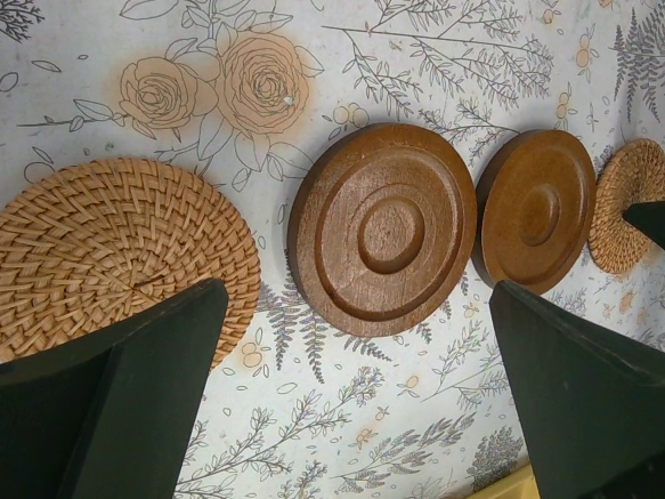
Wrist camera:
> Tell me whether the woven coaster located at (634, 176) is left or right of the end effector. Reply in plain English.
In the photo, the woven coaster located at (634, 176) is found to the right of the gripper.
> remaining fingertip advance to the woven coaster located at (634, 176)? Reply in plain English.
For the fingertips to be even with the woven coaster located at (634, 176), the arm must advance 166 millimeters.
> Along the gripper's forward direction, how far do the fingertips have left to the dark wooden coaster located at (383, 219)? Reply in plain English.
In the gripper's forward direction, the gap from the tips to the dark wooden coaster located at (383, 219) measures 66 millimeters.
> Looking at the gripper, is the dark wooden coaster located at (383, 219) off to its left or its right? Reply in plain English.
To reach the dark wooden coaster located at (383, 219), the hand has to go right.
